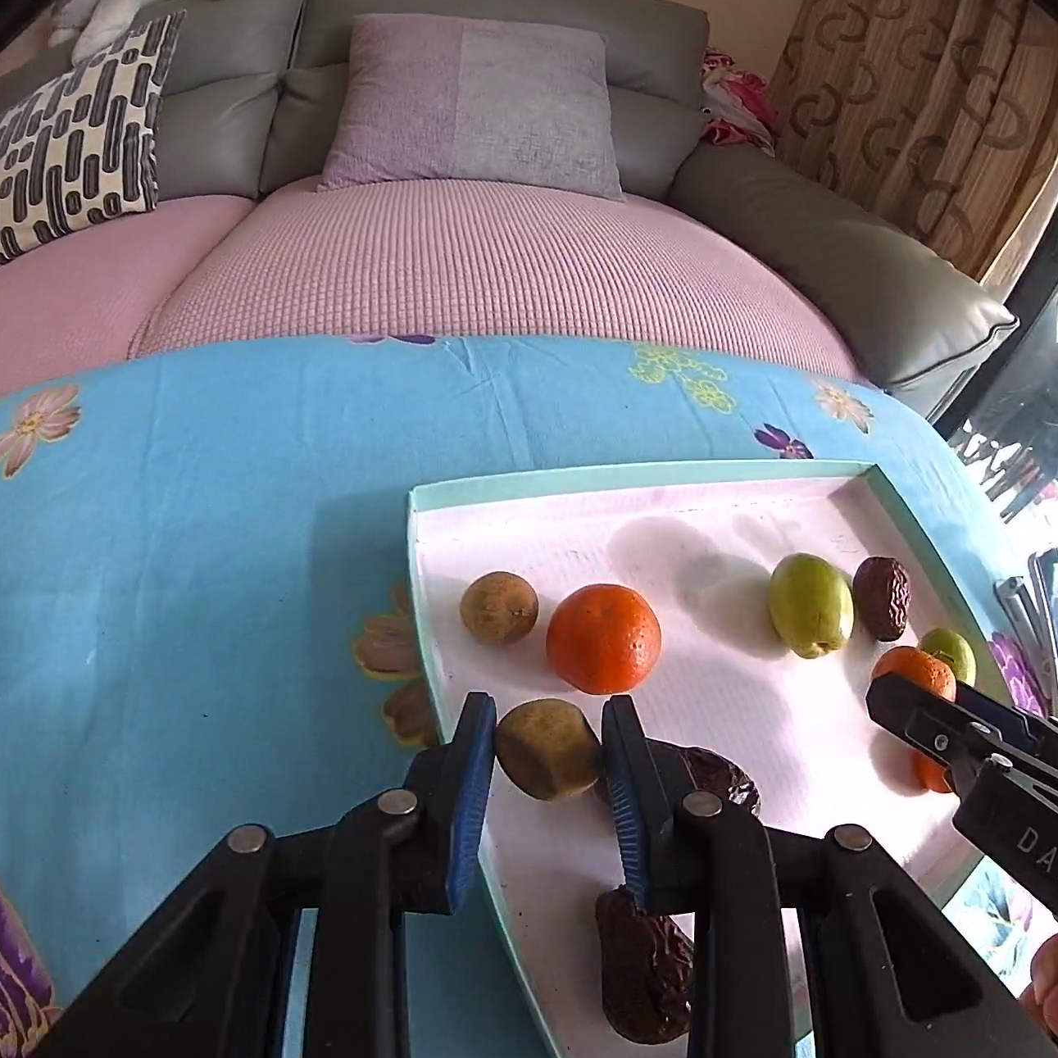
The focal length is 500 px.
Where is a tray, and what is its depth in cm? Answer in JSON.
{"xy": [696, 535], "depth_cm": 23.4}
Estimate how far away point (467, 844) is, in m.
0.079
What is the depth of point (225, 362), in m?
0.232
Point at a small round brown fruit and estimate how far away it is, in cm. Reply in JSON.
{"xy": [500, 606], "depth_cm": 16.6}
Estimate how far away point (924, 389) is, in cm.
48.3
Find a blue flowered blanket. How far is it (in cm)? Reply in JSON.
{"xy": [145, 632], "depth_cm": 15.1}
